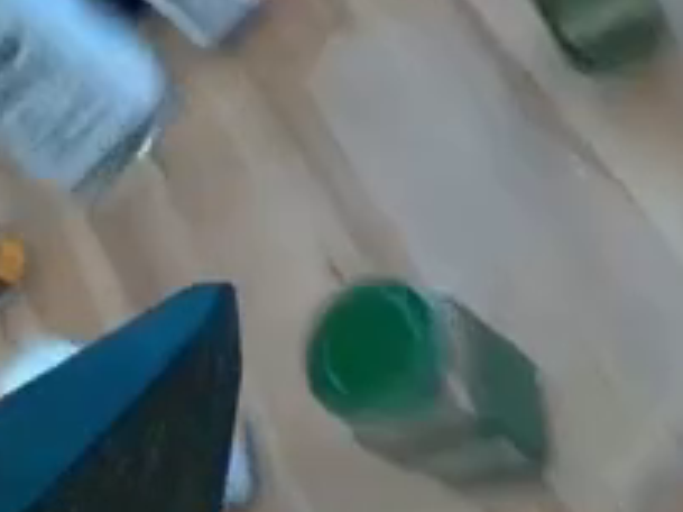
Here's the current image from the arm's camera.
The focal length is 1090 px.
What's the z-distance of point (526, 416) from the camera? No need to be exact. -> 388 millimetres
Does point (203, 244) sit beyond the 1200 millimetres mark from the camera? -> no
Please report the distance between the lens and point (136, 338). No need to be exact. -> 94 millimetres
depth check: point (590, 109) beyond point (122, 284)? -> no
